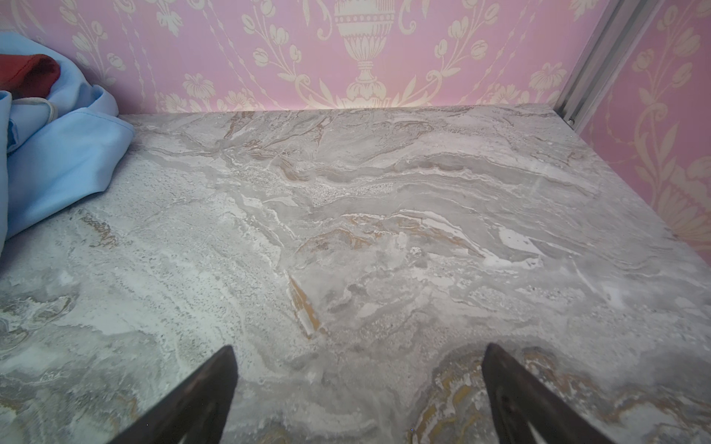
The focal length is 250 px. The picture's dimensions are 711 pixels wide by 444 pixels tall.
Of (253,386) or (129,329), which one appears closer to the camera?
(253,386)

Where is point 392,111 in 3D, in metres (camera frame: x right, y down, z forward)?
(0.055, -0.150, 0.382)

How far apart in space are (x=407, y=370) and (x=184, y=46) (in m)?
0.488

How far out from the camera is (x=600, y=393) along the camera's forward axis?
0.480 feet

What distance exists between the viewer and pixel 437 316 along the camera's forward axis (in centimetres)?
18.0

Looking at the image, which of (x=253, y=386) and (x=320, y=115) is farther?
(x=320, y=115)

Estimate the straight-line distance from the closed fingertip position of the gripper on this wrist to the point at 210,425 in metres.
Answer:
0.052

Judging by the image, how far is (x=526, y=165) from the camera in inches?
11.24

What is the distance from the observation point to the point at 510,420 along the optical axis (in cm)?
8.1

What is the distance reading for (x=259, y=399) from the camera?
0.498 feet

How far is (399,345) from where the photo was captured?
168 mm

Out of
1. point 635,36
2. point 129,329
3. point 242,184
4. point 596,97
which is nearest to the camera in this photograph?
point 129,329

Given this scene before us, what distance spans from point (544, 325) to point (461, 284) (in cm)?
5.7

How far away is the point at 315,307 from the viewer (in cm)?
18.8

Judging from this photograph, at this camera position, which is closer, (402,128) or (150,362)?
(150,362)

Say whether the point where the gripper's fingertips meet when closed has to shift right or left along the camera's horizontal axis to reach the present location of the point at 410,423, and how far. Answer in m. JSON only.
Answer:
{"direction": "right", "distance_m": 0.031}

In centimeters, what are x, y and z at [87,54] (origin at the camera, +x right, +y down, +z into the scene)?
(-41.8, -23.4, 38.6)

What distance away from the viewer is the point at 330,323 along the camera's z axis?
17.9 centimetres

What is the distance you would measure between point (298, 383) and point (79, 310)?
184 millimetres

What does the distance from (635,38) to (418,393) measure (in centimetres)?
46.7

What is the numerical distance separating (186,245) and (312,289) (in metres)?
0.130

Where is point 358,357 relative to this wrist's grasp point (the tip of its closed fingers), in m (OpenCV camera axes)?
(0.002, 0.037, 0.070)

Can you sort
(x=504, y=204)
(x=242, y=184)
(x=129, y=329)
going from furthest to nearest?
(x=242, y=184), (x=504, y=204), (x=129, y=329)

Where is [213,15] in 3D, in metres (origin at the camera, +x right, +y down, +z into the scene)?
(-0.198, -0.259, 0.344)

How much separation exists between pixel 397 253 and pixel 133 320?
0.687 ft

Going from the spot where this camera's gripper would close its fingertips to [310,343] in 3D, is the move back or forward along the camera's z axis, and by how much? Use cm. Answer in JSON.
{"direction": "forward", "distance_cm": 7.7}

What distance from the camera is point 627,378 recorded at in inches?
5.93
